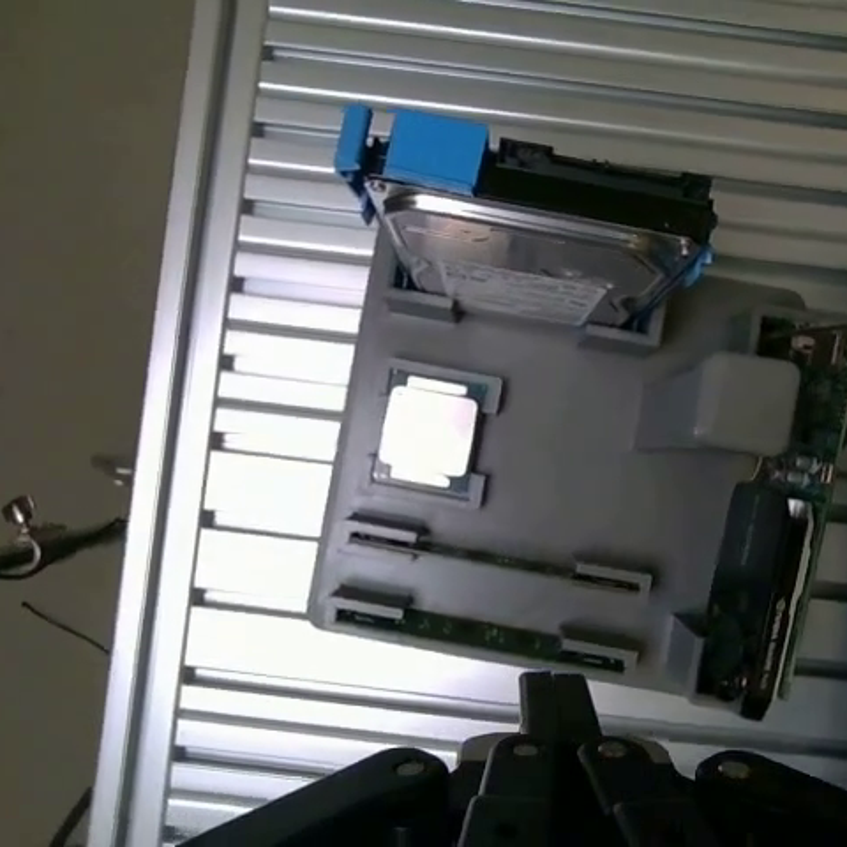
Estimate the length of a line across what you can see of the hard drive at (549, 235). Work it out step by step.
Actual span ≈ 11.0 cm
Endpoints: (353, 189), (700, 271)
Span in pixels = sqrt((700 - 353)^2 + (271 - 189)^2) = 357 px
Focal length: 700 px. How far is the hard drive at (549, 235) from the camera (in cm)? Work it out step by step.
Distance = focal length * actual span / span in pixels = 700 * 11.0 / 357 = 21.6 cm
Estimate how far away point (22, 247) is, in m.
1.241
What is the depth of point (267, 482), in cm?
35.1
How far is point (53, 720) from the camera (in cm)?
122.2
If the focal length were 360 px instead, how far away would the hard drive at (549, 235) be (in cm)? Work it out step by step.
Distance = focal length * actual span / span in pixels = 360 * 11.0 / 357 = 11.1 cm
